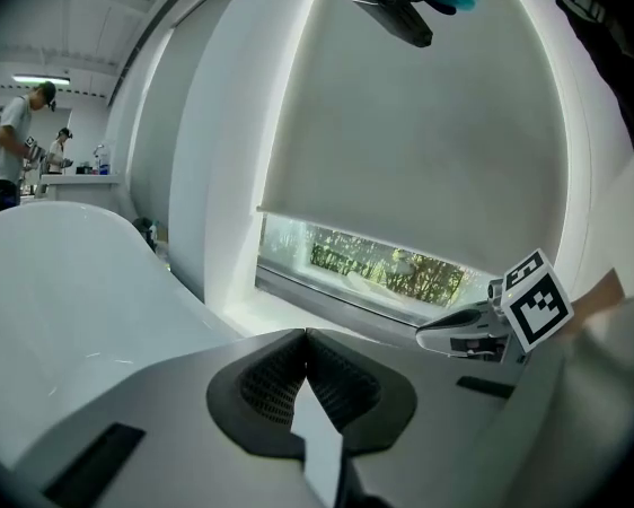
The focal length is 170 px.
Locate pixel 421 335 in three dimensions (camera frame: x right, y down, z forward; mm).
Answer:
(154, 121, 220)

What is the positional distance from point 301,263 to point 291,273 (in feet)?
0.544

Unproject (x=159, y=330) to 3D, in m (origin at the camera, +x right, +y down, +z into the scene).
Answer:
(-0.333, 0.168, 0.266)

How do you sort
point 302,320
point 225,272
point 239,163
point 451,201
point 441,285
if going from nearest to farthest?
point 451,201 < point 239,163 < point 225,272 < point 302,320 < point 441,285

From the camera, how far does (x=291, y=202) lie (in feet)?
1.424

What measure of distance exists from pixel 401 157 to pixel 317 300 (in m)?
0.497

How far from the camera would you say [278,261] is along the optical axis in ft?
2.777

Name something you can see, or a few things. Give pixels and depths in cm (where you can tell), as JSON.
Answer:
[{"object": "counter", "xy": [78, 180]}, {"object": "window", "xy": [289, 243]}, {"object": "half-lowered roller blind", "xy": [419, 152], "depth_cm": 30.7}]

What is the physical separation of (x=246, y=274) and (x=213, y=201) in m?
0.275

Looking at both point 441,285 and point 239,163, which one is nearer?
point 239,163

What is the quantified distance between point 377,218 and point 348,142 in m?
0.192

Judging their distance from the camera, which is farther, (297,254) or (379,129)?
(297,254)

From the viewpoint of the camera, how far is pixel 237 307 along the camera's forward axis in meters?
0.514

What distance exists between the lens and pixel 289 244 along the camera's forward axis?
86.2cm

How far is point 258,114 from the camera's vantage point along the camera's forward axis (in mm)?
352

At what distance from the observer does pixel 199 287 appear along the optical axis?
39.8 centimetres

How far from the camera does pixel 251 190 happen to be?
436mm

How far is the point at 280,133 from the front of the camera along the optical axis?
409mm
